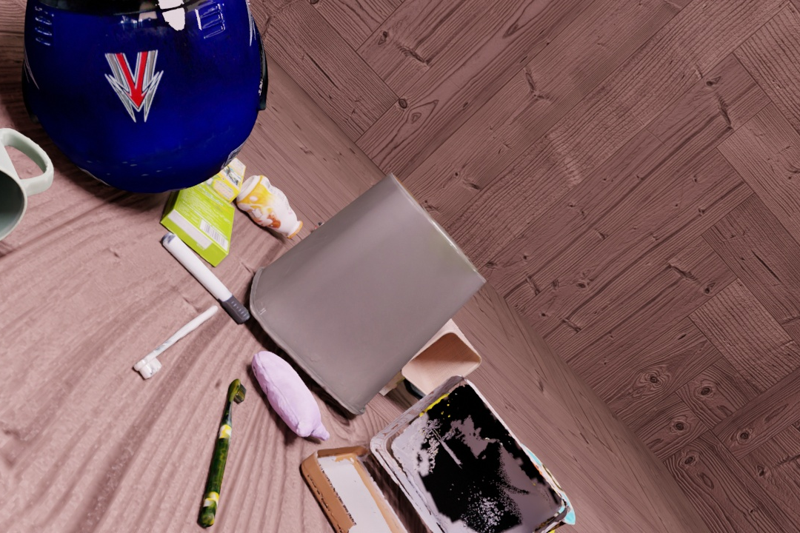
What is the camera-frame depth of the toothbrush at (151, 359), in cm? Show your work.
Edges: (135, 371), (218, 307)
True size across the view ~ 9.7 cm
Apparent size = sqrt((218 - 135)**2 + (371 - 307)**2) = 105 px
Focal length ~ 680 px
Depth = focal length * true size / apparent size = 680 * 9.7 / 105 = 62.8 cm
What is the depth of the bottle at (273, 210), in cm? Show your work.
Edges: (242, 184), (298, 232)
True size across the view ~ 11.4 cm
Apparent size = sqrt((298 - 242)**2 + (232 - 184)**2) = 74 px
Depth = focal length * true size / apparent size = 680 * 11.4 / 74 = 104.8 cm
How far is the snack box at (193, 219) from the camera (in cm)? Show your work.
Edges: (167, 202), (228, 253)
True size across the view ~ 10.1 cm
Apparent size = sqrt((228 - 167)**2 + (253 - 202)**2) = 80 px
Depth = focal length * true size / apparent size = 680 * 10.1 / 80 = 85.8 cm
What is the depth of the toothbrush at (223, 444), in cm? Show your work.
Edges: (239, 379), (203, 527)
True size across the view ~ 12.6 cm
Apparent size = sqrt((239 - 203)**2 + (527 - 379)**2) = 152 px
Depth = focal length * true size / apparent size = 680 * 12.6 / 152 = 56.4 cm
